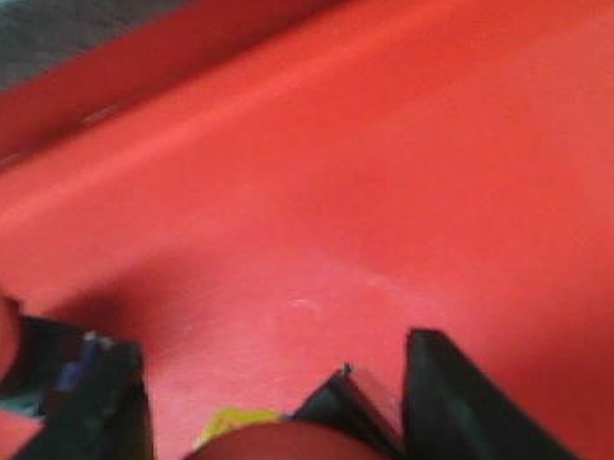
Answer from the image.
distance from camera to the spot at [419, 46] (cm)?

It's 31.2cm away.

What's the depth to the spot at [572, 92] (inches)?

Estimated at 11.6in.

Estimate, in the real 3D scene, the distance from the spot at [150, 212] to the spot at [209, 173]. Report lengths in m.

My estimate is 0.025m.

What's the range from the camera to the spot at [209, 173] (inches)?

About 12.1in from the camera.

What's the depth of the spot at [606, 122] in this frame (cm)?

About 29.0cm from the camera.

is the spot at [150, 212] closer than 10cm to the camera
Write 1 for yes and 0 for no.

0

